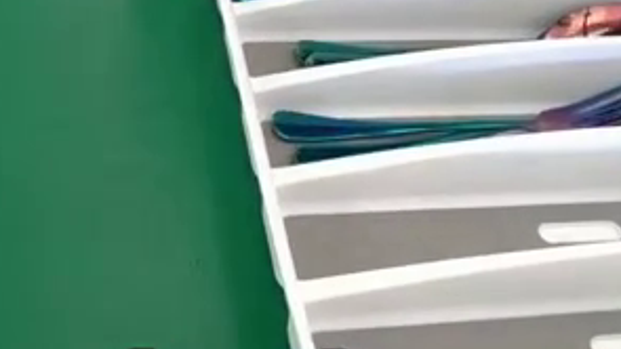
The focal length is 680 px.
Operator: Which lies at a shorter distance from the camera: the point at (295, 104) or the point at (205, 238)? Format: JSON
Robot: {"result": "point at (205, 238)"}
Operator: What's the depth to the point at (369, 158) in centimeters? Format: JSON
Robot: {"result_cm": 32.3}
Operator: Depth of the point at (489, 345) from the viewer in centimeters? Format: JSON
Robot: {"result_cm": 29.4}
